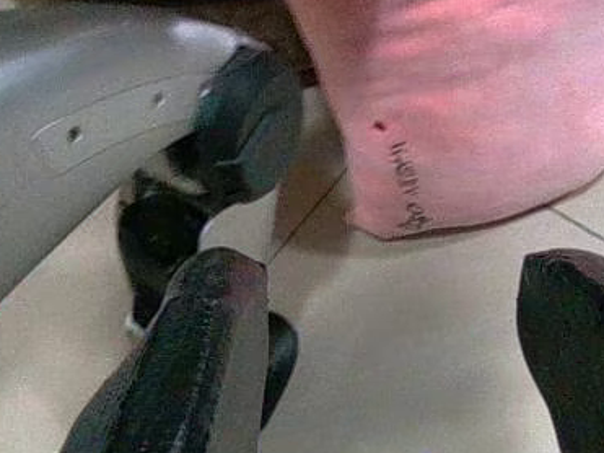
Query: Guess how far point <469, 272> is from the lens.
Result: 584 mm
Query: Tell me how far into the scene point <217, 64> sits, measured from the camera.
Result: 322 mm
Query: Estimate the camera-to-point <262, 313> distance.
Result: 96 mm
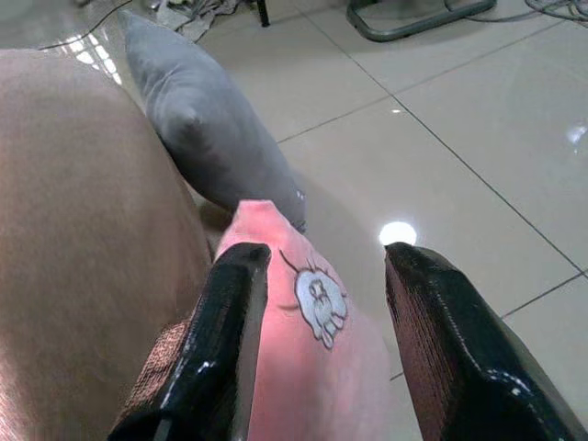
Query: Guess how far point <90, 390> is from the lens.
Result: 235 mm
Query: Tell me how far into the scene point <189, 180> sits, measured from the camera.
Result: 516 mm
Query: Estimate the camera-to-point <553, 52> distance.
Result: 888 mm
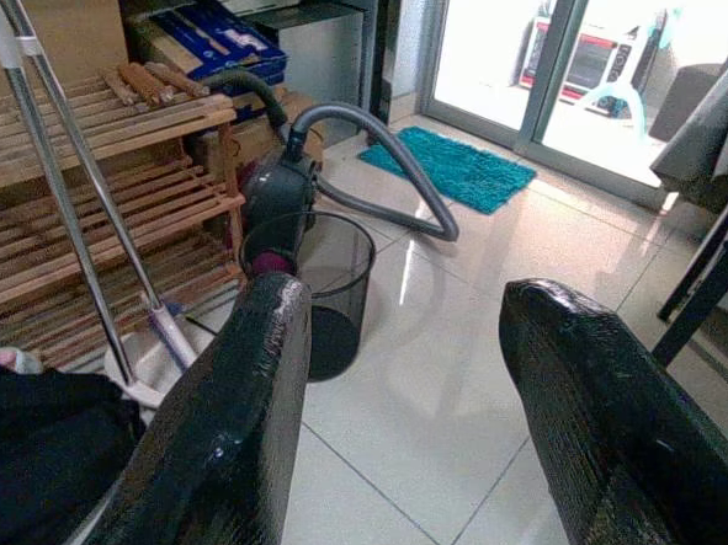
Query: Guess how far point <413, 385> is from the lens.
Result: 994 mm
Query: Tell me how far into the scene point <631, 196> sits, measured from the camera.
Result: 1504 mm
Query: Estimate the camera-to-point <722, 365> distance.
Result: 1076 mm
